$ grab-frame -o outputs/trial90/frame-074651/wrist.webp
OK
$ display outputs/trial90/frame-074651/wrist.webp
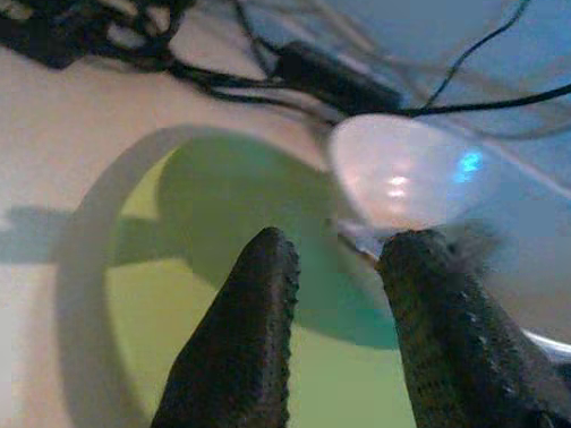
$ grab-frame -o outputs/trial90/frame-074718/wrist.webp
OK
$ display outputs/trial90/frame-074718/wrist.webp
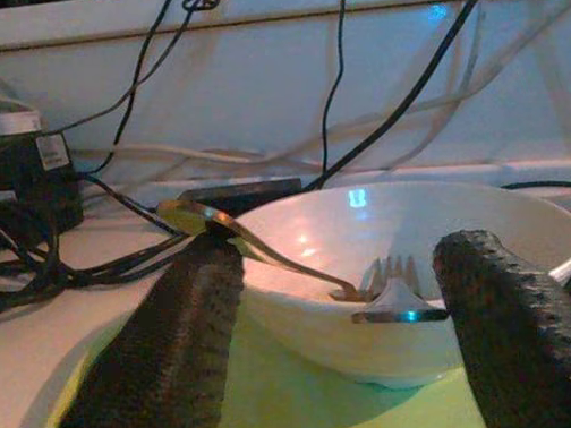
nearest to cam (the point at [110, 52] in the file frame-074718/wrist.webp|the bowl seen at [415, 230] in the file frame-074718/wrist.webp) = the bowl seen at [415, 230] in the file frame-074718/wrist.webp
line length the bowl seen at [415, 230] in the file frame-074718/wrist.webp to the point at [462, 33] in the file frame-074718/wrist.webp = 0.243 m
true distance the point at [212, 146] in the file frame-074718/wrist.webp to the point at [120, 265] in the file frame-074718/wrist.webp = 0.183 m
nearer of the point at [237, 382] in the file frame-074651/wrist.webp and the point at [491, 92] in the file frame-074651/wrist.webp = the point at [237, 382] in the file frame-074651/wrist.webp
